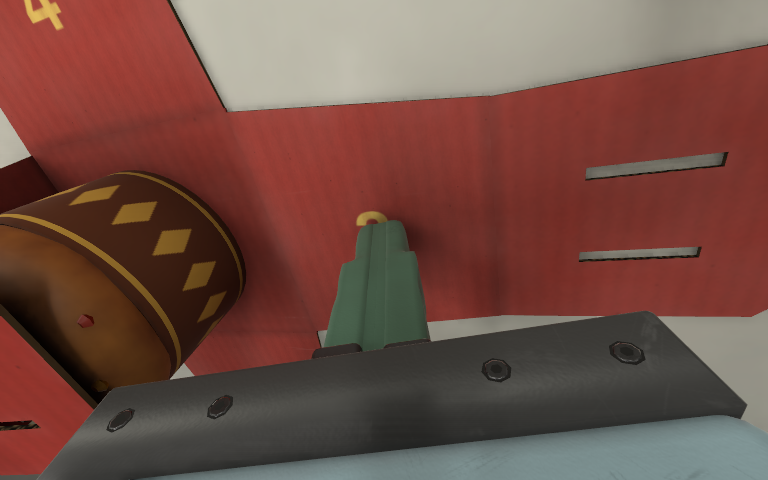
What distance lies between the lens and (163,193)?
6.26 inches

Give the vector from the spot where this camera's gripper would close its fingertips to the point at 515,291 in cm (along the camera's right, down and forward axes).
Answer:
(6.1, 2.3, 0.3)

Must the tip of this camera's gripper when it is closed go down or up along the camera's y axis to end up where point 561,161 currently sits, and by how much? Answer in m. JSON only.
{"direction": "up", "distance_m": 0.029}

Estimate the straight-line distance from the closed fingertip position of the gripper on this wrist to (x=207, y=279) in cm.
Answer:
8.7

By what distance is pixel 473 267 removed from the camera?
154 millimetres

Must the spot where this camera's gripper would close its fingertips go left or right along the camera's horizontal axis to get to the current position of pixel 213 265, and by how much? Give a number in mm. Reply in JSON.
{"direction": "left", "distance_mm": 84}

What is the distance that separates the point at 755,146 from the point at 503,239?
0.270 feet

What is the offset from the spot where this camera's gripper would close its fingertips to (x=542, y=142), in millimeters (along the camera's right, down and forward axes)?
(57, -36, -32)

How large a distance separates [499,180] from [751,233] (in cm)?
9.0

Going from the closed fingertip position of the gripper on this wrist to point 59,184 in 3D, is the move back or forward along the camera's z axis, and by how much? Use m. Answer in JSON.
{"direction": "forward", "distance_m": 0.037}

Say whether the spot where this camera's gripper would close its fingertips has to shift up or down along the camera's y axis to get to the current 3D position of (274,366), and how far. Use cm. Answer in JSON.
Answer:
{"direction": "down", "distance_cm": 2.5}

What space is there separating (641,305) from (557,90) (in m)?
0.10

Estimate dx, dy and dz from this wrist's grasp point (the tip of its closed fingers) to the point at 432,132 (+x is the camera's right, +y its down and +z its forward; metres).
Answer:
(0.018, -0.042, -0.025)

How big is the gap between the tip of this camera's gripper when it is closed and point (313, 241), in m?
0.04

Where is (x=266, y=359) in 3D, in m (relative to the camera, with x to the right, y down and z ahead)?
(-0.081, 0.083, 0.231)

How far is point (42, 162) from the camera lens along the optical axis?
184 millimetres

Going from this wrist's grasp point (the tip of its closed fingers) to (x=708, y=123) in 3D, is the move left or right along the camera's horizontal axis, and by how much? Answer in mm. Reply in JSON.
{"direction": "right", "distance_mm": 103}

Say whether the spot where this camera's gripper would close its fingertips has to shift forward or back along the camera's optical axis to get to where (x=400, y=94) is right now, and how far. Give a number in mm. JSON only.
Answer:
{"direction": "back", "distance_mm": 28}

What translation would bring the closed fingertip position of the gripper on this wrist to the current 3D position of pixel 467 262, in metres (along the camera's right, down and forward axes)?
(0.038, 0.010, 0.001)

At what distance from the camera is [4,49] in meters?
0.15
